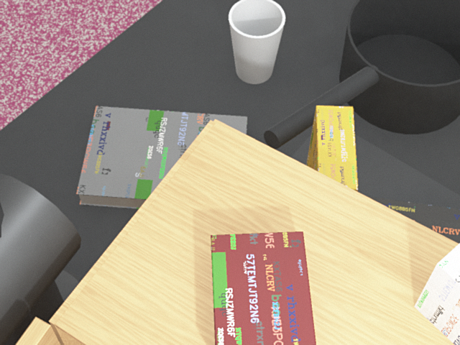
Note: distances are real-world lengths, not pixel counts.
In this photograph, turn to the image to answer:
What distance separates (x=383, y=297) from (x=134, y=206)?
1.208 feet

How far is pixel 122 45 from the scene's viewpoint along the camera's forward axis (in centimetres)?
100.5

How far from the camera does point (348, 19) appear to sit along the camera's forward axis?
0.90 m

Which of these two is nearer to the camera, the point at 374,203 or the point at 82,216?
the point at 374,203

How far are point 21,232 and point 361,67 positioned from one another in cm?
45.1

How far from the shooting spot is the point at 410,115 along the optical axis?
2.942 ft

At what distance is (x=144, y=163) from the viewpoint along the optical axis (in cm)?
87.6

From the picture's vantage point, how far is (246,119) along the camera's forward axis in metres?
0.91

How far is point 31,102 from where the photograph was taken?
2.09m

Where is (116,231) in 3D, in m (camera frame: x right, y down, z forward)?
(-0.127, 0.067, 0.854)

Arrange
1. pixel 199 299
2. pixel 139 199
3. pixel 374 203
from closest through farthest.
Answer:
pixel 199 299 → pixel 374 203 → pixel 139 199

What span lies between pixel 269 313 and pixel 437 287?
12.0 centimetres

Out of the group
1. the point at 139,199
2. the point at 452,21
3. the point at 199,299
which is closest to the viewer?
the point at 199,299

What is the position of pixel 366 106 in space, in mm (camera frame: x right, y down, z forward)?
(165, -80, 919)

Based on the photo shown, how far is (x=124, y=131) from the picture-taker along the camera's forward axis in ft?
2.95

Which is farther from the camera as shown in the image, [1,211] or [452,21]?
[452,21]

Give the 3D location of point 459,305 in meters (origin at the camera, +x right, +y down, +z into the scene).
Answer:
(0.159, 0.092, 0.526)

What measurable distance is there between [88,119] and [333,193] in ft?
1.34

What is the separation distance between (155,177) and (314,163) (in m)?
0.21

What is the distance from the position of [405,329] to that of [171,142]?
1.337ft

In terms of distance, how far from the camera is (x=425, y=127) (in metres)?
0.92

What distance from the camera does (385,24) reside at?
39.25 inches

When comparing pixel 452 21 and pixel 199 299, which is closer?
pixel 199 299
